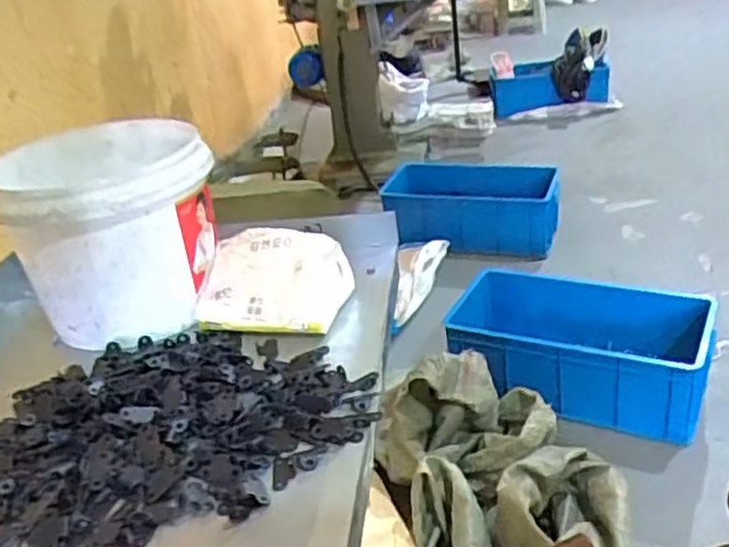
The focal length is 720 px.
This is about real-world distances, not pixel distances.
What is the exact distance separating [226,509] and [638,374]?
130.3cm

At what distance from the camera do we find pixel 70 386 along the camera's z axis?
584 millimetres

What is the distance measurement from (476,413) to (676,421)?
18.16 inches

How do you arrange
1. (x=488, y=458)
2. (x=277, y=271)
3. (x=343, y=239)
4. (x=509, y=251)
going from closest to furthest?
(x=277, y=271)
(x=343, y=239)
(x=488, y=458)
(x=509, y=251)

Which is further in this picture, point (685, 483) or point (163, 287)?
point (685, 483)

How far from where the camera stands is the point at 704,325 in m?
1.665

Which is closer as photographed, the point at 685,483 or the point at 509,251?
the point at 685,483

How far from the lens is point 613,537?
4.045ft

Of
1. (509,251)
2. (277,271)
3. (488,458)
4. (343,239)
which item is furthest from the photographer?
(509,251)

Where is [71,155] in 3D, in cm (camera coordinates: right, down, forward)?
(-29.0, -11.7, 73.4)

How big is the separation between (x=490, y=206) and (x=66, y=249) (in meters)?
1.984

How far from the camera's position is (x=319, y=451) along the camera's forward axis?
0.492 metres

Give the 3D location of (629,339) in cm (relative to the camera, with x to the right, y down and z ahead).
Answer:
(66.0, 16.5, 176.0)

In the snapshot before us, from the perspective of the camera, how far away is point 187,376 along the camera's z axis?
1.884ft

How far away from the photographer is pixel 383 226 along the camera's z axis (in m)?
0.748

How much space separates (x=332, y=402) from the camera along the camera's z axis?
0.531 m

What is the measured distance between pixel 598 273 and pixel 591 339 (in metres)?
0.790

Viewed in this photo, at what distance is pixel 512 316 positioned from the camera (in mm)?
1738

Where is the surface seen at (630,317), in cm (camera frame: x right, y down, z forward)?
(65.6, 10.8, 174.1)

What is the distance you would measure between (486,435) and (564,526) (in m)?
0.224

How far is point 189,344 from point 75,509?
18.1 centimetres

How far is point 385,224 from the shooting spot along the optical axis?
2.449 ft

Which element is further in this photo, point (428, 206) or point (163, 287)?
point (428, 206)
